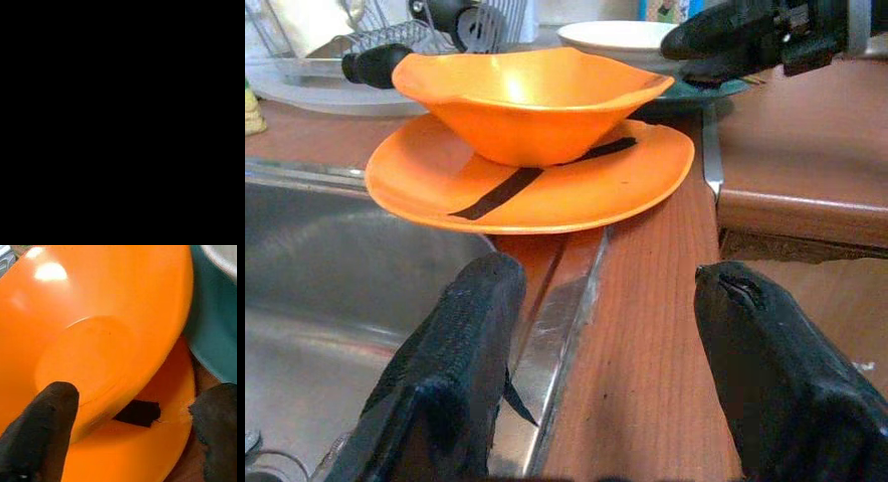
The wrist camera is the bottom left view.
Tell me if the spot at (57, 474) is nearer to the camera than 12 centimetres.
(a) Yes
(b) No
a
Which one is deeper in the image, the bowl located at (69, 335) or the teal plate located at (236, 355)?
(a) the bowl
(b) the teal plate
a
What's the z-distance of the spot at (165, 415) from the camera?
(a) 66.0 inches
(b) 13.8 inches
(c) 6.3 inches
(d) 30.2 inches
c
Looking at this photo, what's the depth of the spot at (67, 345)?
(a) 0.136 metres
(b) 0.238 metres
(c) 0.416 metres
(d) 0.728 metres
b
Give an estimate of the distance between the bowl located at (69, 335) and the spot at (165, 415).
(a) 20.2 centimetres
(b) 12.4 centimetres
b
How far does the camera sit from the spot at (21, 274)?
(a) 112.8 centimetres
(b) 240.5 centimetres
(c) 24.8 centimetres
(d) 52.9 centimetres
c
